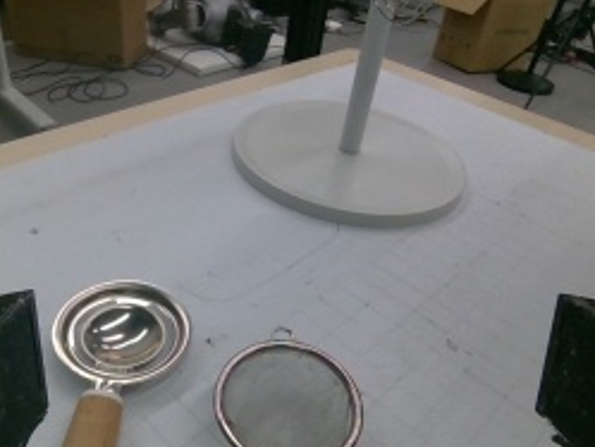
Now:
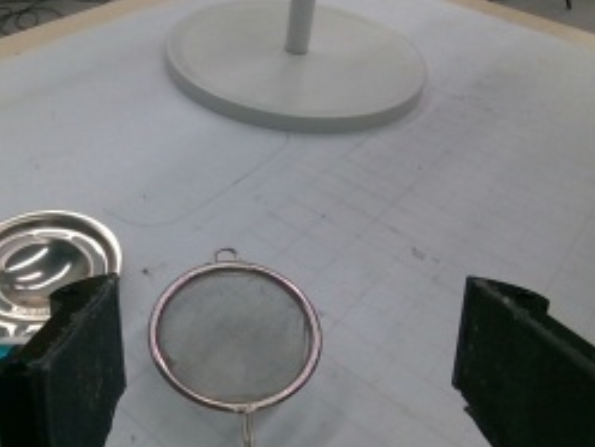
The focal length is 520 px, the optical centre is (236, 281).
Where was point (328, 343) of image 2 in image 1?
[368, 420]
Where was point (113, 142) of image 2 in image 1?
[184, 222]
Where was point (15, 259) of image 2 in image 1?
[101, 321]
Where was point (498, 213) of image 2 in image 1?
[528, 314]
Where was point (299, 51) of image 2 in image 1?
[352, 151]
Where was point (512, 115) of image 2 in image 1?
[545, 222]
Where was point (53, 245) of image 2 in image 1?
[134, 311]
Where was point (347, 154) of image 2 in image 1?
[391, 248]
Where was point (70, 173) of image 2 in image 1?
[147, 247]
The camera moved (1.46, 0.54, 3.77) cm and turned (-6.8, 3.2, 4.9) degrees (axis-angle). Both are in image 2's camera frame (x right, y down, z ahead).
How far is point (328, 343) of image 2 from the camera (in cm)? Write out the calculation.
Match in image 1: (368, 420)
Lens distortion: small
With the camera's turn undone = (368, 420) rotated by (6.8, -3.2, -4.9) degrees = (343, 344)
Disparity in x = 343 − 328 = 15 px
Pixels from centre = 343 − 236 = 107 px
Depth = (focal length × move right − pixels from centre × move ahead) ÷ disparity = (520 × 1.46 − 107 × 3.77) ÷ 15 = (759.2 − 403.39) ÷ 15 = 355.81 ÷ 15 = 23.7 cm
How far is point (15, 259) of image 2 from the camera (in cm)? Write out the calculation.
Match in image 1: (101, 321)
Lens distortion: small
With the camera's turn undone = (101, 321) rotated by (6.8, -3.2, -4.9) degrees = (71, 272)
Disparity in x = 71 − 15 = 56 px
Pixels from centre = 71 − 236 = -165 px
Depth = (focal length × move right − pixels from centre × move ahead) ÷ disparity = (520 × 1.46 − (-165) × 3.77) ÷ 56 = (759.2 − (-622.05)) ÷ 56 = 1381.25 ÷ 56 = 24.7 cm
